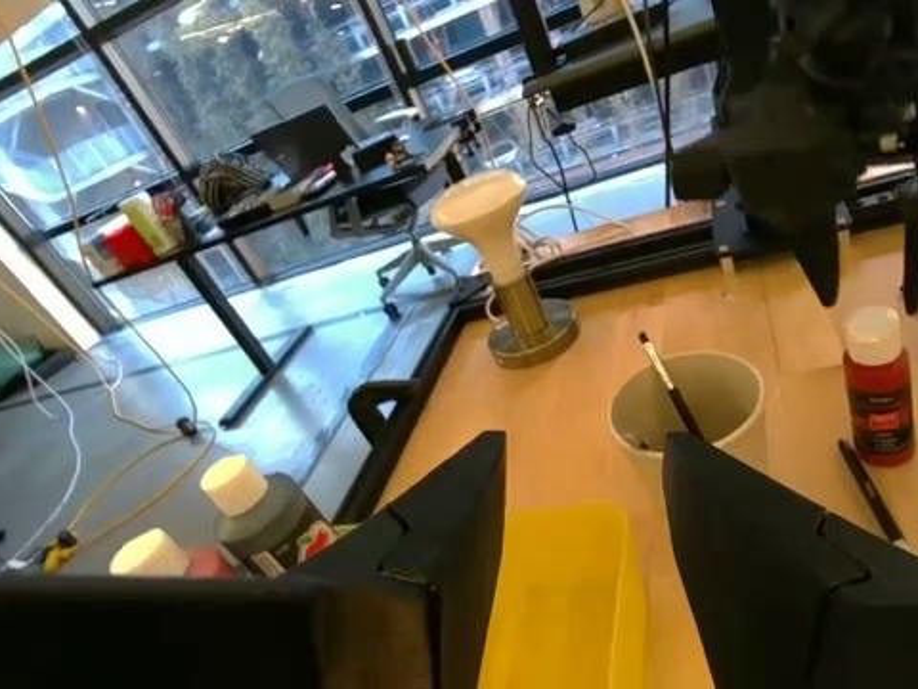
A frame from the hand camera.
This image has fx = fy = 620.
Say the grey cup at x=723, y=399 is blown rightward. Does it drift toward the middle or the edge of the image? The edge.
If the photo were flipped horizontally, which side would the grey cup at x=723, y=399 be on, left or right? Left.
